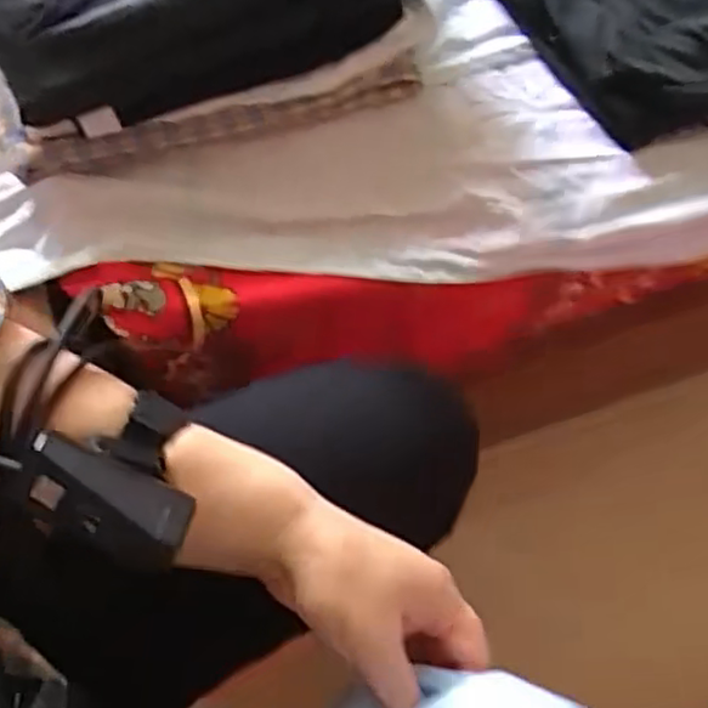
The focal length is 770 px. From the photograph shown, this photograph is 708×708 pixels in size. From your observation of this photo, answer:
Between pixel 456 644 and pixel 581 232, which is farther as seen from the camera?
pixel 581 232

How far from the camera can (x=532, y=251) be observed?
1.721 feet

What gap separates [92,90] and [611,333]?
0.493 metres

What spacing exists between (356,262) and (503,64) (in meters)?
0.202

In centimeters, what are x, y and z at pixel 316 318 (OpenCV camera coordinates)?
(-2.4, -2.3, 51.7)

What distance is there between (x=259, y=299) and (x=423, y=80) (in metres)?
0.206

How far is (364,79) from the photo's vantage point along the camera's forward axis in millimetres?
544

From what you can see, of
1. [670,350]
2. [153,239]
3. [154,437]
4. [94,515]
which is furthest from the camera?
[670,350]

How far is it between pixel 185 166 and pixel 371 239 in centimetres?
13.6

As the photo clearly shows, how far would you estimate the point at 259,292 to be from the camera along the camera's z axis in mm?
513

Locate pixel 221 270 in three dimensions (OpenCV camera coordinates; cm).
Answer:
(-8.5, -5.4, 51.5)

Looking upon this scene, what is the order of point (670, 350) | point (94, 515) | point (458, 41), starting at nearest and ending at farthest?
point (94, 515)
point (458, 41)
point (670, 350)

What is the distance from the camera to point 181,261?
0.518m

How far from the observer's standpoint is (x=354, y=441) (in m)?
0.473

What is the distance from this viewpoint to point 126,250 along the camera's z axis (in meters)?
0.524

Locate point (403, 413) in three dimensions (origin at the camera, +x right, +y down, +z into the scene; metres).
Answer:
(0.031, 0.036, 0.465)

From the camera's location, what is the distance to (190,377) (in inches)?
21.72

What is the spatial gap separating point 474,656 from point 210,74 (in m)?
0.382

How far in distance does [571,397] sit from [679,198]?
1.128ft

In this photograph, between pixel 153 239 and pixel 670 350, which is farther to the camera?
pixel 670 350

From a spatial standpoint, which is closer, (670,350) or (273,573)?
(273,573)

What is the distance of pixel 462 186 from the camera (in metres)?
0.528

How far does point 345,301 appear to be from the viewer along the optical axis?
0.512 m
